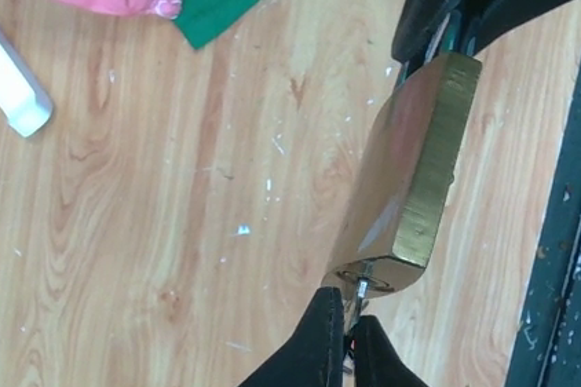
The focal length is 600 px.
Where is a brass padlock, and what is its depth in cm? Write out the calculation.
Position in the image: (387, 233)
Endpoints: (367, 297), (446, 52)
Apparent size = √((446 - 367)² + (297 - 52)²) = 257 px
Physical size ≈ 5.8 cm
Distance = focal length · physical size / apparent size = 600 · 5.8 / 257 = 13.5 cm
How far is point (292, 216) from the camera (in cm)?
46.4
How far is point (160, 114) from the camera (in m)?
0.466
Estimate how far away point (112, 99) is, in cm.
46.8
